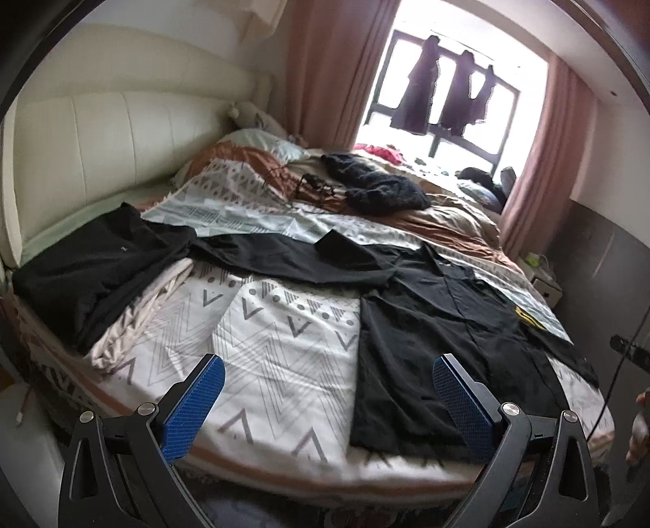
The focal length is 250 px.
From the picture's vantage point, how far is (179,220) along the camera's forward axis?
0.576 metres

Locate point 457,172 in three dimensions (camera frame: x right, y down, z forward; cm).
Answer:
(129.8, -107.9, 204.6)

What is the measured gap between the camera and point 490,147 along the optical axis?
203.9 cm

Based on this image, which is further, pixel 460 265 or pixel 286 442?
pixel 460 265

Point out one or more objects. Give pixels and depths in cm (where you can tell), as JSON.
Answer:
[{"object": "cream headboard", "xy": [102, 138]}, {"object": "patterned bedsheet", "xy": [276, 337], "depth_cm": 36.7}]

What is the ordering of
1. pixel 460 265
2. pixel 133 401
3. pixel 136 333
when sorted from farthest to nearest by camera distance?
pixel 460 265, pixel 136 333, pixel 133 401

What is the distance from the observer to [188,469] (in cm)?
19.2

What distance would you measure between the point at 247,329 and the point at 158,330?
13.9 centimetres

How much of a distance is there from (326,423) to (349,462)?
0.194 feet

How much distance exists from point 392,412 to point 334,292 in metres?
0.270

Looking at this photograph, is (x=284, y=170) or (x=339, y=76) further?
(x=339, y=76)

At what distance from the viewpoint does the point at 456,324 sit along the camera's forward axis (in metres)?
0.483

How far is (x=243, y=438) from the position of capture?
223 millimetres

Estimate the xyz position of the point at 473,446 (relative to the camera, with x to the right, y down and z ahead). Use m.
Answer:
(0.055, 0.062, 0.066)

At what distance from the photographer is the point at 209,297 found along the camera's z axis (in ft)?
1.269

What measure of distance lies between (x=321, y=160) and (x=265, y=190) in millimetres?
521

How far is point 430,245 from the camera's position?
0.889m

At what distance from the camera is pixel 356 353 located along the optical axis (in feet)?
1.237
